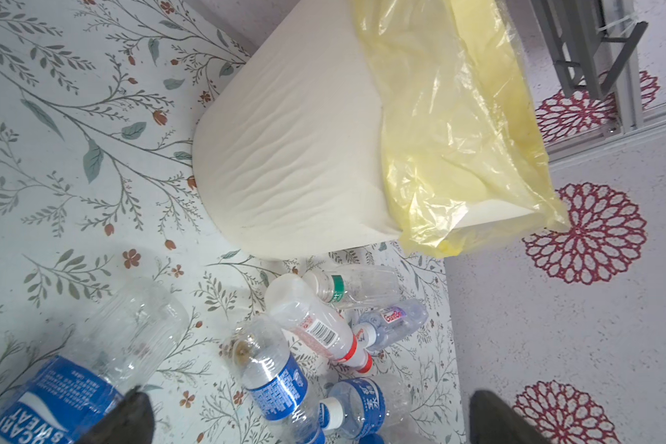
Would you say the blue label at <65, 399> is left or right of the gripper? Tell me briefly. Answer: Left.
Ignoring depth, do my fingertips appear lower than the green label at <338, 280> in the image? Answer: Yes.
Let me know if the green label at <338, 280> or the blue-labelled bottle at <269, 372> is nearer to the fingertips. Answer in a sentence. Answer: It's the blue-labelled bottle.
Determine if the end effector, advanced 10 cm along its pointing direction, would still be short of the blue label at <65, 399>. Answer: No.
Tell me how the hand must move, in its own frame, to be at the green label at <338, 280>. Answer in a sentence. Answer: In the end effector's own frame, reaching the green label at <338, 280> takes a move of 3.6 cm right, 19.1 cm down and 31.6 cm forward.
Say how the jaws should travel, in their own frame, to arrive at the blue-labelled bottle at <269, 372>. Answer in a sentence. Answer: The gripper should go 4.3 cm left, 18.8 cm down and 17.3 cm forward.
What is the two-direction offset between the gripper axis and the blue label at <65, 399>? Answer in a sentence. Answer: The in-plane displacement from the gripper axis to the blue label at <65, 399> amounts to 15.5 cm left and 10.2 cm down.
